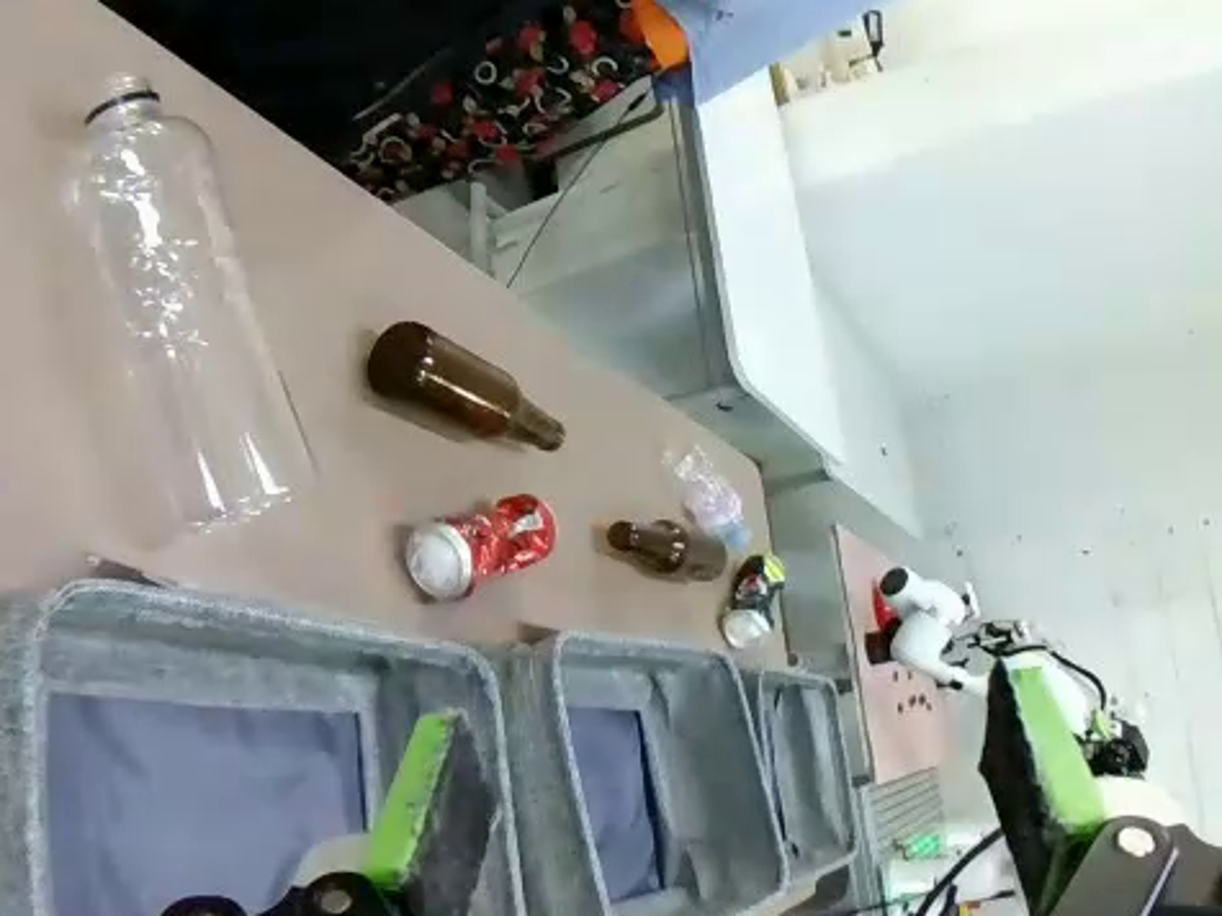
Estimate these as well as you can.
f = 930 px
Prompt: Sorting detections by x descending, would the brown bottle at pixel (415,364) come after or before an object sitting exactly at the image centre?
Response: after

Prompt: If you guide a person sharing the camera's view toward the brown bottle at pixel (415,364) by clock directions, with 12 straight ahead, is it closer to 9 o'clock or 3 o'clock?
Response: 9 o'clock

